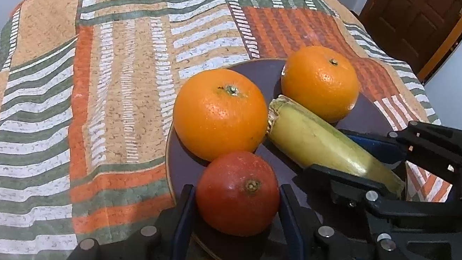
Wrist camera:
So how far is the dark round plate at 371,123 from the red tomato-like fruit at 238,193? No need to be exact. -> 154 millimeters
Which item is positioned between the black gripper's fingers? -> The reddish round fruit
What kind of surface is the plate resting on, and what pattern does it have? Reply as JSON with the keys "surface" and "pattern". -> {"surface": "patterned cloth", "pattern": "stripes"}
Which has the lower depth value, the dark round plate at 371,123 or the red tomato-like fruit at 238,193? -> the red tomato-like fruit
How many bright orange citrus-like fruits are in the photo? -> Two
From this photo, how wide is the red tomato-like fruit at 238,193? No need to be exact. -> 42 millimeters
